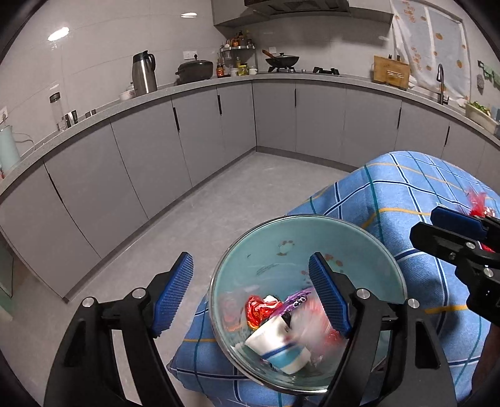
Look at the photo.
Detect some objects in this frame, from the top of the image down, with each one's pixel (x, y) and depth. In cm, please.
1. black frying pan: [282, 61]; 134.8 cm
2. black cooking pot: [196, 70]; 119.3 cm
3. gas stove: [333, 71]; 121.4 cm
4. light blue bowl: [272, 258]; 29.1 cm
5. purple candy wrapper: [292, 301]; 30.2 cm
6. red candy wrapper: [257, 310]; 28.4 cm
7. white and blue cup: [272, 341]; 23.2 cm

